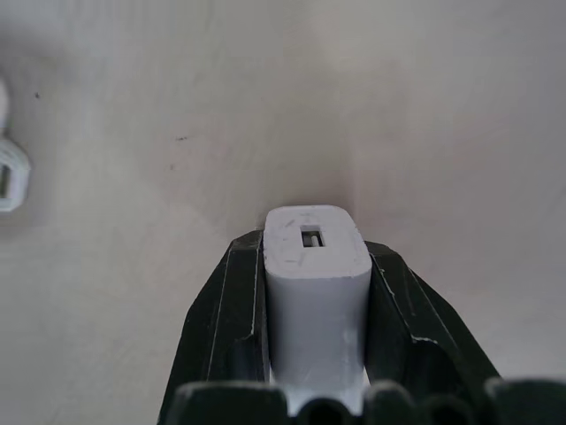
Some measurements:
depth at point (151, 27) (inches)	3
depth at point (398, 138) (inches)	4
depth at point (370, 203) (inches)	4
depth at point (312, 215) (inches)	3
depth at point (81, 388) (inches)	5
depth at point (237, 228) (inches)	4
